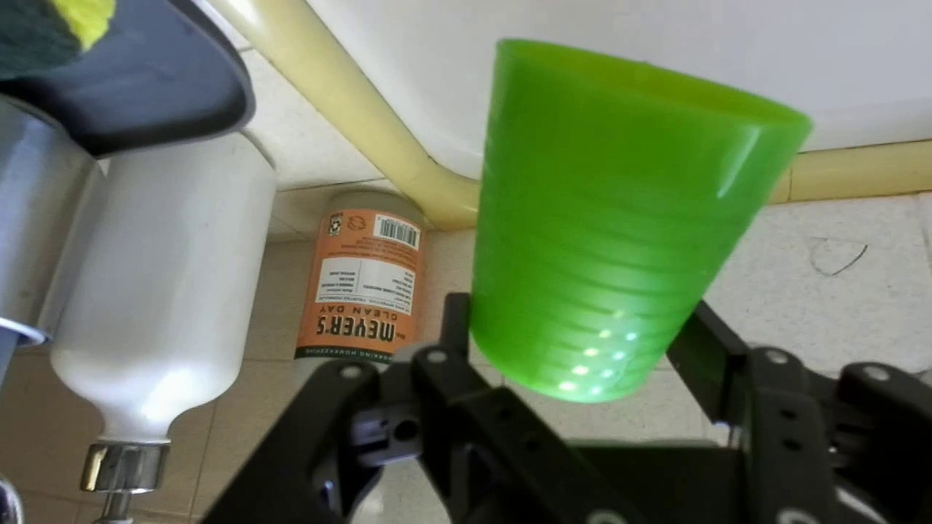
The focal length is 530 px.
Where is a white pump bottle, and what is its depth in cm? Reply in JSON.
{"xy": [168, 276], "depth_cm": 23.7}
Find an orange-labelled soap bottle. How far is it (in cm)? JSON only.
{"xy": [364, 284], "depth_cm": 30.0}
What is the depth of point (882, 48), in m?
0.231
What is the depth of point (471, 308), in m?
0.148
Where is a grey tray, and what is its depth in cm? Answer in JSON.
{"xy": [168, 87], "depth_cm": 16.6}
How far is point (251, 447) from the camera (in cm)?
37.3
